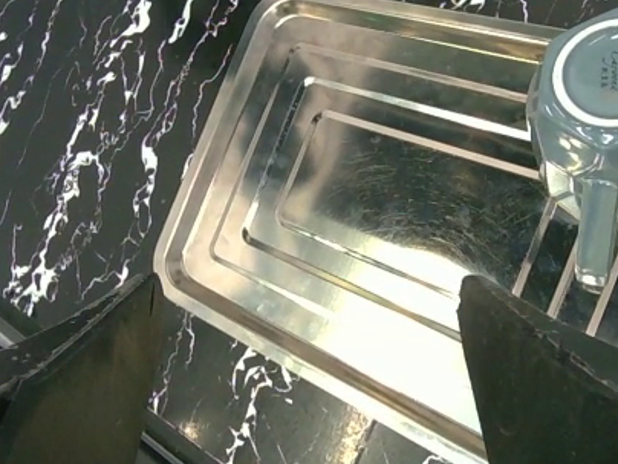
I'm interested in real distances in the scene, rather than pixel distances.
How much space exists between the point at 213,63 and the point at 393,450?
0.325m

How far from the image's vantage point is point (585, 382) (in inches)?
3.18

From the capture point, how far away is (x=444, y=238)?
1.223ft

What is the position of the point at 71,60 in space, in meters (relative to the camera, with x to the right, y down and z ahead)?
(-0.232, -0.167, 0.578)

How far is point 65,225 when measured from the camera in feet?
1.778

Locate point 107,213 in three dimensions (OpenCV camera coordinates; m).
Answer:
(-0.173, -0.016, 0.518)

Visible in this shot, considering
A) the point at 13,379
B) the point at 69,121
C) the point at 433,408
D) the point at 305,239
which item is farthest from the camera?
the point at 69,121

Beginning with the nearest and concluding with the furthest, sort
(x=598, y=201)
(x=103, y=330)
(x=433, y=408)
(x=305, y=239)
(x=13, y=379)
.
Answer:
(x=13, y=379) < (x=103, y=330) < (x=598, y=201) < (x=433, y=408) < (x=305, y=239)

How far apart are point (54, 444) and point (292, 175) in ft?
1.159

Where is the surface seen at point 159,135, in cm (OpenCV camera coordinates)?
(-12.6, -8.2, 50.4)

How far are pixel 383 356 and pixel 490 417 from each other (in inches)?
10.26

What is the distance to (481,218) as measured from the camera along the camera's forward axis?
0.364 metres

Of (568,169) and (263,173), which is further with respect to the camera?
(263,173)

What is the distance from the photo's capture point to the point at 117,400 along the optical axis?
0.115m

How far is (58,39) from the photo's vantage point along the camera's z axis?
0.593 meters

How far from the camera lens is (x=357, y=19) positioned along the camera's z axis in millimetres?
427

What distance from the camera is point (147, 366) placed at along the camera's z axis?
136 millimetres

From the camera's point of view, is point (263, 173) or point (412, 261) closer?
point (412, 261)

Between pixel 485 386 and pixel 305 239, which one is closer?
pixel 485 386

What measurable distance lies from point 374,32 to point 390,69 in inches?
1.30

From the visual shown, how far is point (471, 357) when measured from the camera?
13.6 cm

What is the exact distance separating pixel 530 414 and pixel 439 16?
34.2 centimetres

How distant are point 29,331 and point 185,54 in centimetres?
28.2
